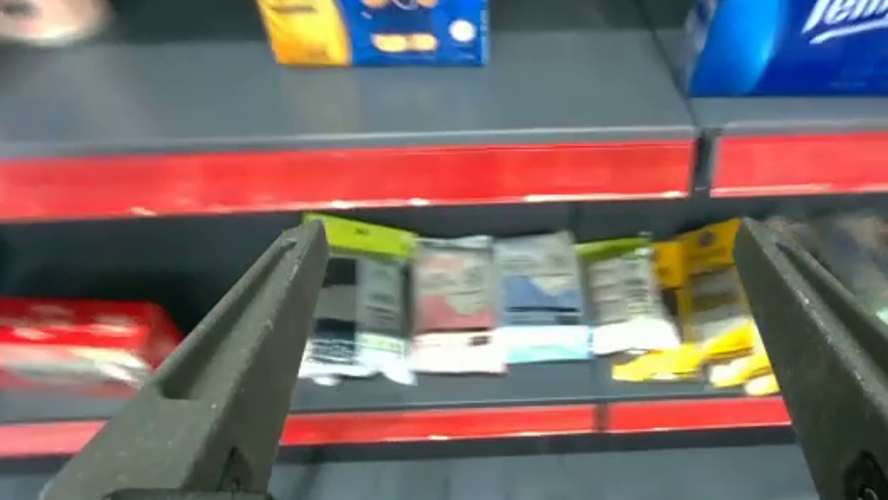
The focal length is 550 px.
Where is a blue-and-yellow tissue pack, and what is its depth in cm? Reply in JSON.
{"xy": [358, 9], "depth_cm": 38.8}
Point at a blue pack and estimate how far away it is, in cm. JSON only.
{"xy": [809, 24], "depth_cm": 36.2}
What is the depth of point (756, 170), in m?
0.392
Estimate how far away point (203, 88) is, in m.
0.408
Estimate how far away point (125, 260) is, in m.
0.778
